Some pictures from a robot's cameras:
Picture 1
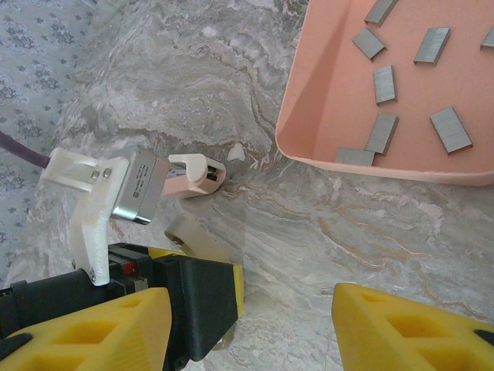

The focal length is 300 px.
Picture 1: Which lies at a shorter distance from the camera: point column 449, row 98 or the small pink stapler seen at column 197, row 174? Point column 449, row 98
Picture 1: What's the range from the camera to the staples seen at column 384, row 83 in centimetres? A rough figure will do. 20 centimeters
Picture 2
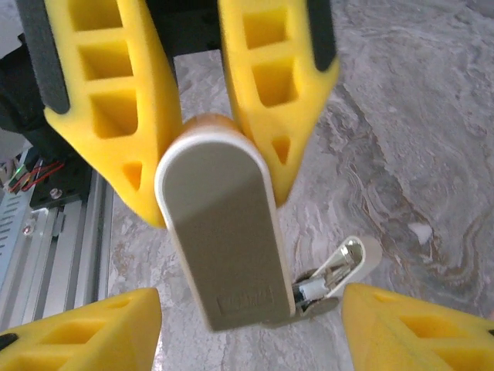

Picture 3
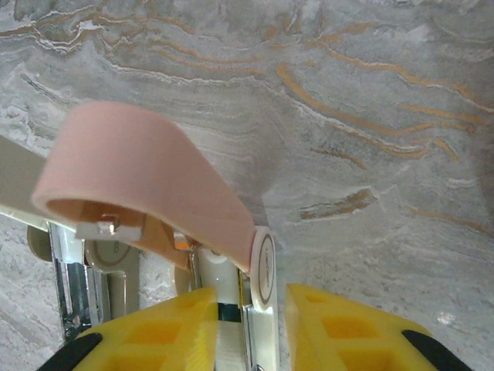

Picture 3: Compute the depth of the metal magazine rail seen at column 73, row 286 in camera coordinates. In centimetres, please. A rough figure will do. 11 centimeters
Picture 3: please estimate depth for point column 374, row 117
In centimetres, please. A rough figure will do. 9 centimeters
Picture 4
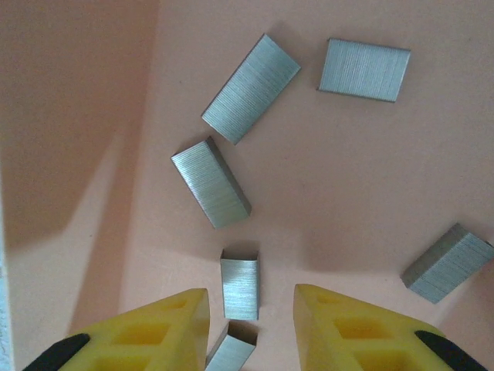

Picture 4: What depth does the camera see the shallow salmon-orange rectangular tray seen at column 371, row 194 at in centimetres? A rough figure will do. 9 centimeters
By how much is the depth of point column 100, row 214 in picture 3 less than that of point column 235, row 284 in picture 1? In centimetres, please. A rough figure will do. 14 centimeters
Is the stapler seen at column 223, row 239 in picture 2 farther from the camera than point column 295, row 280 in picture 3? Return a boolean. False
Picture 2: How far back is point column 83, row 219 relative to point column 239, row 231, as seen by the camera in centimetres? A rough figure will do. 28 centimeters
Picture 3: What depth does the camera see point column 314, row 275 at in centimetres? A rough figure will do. 10 centimeters
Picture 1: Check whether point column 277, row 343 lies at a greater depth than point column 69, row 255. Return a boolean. False
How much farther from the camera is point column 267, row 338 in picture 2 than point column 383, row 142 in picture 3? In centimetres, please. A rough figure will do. 14 centimeters
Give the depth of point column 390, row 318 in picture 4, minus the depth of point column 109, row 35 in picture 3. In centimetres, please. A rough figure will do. -5 centimeters
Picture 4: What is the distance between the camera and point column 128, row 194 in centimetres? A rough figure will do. 10 centimeters
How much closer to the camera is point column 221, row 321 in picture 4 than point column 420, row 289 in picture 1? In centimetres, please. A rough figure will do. 5 centimeters
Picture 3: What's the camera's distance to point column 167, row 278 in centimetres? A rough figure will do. 12 centimeters
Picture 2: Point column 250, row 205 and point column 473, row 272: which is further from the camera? Point column 473, row 272
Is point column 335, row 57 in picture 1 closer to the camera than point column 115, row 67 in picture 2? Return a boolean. False
